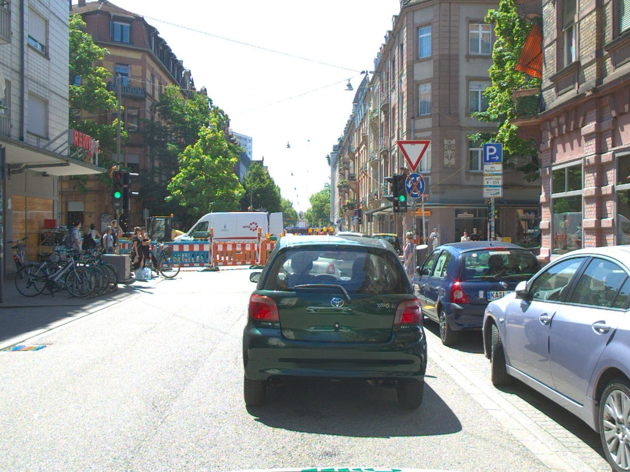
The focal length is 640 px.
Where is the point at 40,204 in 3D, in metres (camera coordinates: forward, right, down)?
(23.16, -9.98, -1.10)

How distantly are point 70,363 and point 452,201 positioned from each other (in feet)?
113

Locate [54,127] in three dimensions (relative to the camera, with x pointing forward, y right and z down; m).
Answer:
(23.33, -9.56, -3.80)

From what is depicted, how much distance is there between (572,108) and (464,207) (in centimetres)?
2467

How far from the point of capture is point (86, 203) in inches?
2037

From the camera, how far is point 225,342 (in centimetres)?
908

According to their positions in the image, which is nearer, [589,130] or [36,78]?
[589,130]

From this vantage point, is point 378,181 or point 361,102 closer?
point 378,181

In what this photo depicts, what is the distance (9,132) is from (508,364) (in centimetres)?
1560

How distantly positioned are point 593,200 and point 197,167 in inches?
1417

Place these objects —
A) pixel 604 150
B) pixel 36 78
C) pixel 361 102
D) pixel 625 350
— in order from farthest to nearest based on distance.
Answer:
1. pixel 361 102
2. pixel 36 78
3. pixel 604 150
4. pixel 625 350

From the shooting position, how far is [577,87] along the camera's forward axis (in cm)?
1557

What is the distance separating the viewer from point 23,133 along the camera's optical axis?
818 inches

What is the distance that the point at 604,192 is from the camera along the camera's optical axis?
46.8 feet

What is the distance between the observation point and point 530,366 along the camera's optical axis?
19.6 feet

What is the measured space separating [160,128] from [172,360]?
148ft

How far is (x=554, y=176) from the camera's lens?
17.4 meters

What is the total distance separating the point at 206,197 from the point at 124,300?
3123cm

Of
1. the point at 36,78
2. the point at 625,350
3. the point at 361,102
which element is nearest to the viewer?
the point at 625,350

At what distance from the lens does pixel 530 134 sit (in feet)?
60.7

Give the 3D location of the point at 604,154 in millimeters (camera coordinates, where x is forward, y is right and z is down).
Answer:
(14237, 6515, -1737)

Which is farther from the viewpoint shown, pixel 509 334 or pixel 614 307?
pixel 509 334

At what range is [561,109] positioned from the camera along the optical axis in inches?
636
